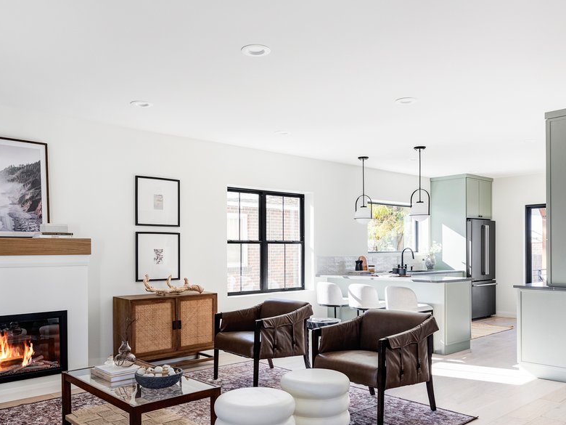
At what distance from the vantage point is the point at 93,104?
15.1ft

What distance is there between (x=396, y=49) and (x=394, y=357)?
6.71ft

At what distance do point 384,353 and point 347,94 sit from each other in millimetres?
2140

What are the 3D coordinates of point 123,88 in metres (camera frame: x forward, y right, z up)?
(4.16, -1.27, 0.98)

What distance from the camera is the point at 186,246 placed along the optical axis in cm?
591

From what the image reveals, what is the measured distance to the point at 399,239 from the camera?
890 centimetres

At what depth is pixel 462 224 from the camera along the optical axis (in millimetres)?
8786

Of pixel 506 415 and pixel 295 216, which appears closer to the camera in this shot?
pixel 506 415

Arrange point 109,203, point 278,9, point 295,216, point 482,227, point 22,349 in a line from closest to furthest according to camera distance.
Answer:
point 278,9
point 22,349
point 109,203
point 295,216
point 482,227

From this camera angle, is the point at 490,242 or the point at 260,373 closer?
the point at 260,373

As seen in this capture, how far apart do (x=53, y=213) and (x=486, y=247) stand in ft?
23.6

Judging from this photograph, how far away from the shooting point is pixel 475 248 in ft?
29.2

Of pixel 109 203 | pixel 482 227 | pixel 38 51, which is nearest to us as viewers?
pixel 38 51

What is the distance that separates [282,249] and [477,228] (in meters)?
3.85

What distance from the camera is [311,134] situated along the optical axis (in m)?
5.79

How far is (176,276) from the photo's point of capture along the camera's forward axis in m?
5.79

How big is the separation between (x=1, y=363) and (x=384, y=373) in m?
3.19

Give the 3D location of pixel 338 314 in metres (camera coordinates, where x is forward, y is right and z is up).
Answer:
(7.20, 0.79, -1.45)

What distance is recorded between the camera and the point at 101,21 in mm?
2951

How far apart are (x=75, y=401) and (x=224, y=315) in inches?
60.3

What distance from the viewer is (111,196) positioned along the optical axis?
531 cm

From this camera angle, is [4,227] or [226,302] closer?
[4,227]

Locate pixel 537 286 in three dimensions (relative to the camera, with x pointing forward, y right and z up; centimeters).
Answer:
(495, 246, -72)
